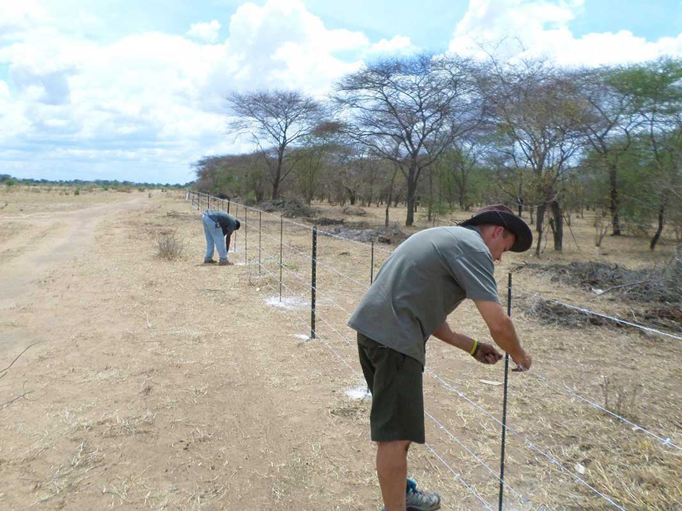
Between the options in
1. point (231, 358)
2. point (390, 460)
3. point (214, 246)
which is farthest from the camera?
point (214, 246)

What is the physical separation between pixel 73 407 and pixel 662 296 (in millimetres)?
7843

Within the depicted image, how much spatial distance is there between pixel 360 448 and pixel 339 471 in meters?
0.30

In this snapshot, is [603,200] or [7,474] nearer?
[7,474]

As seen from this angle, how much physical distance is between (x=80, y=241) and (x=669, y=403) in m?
14.8

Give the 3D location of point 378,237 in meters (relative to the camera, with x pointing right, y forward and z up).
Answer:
(1.08, 15.68, 0.53)

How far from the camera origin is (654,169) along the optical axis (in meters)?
15.3

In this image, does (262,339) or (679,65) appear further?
(679,65)

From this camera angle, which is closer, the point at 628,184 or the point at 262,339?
the point at 262,339

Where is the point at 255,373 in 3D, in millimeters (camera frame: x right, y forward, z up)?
(-780, 4930, -1081)

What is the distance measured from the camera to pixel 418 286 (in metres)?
2.19

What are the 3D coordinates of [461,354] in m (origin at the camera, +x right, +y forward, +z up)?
(1.27, 5.71, -1.05)

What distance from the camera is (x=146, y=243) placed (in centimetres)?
1439

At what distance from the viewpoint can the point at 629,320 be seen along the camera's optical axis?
277 inches

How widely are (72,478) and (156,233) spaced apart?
48.6ft

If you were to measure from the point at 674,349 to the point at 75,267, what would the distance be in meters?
9.95

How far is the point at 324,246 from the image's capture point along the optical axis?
1469 centimetres

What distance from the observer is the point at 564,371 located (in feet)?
17.3

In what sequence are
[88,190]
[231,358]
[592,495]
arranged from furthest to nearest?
[88,190], [231,358], [592,495]

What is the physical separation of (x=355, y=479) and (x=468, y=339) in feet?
4.09

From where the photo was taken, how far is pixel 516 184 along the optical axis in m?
16.9

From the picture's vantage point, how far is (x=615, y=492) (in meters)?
3.00

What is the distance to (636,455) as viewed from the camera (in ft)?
11.4
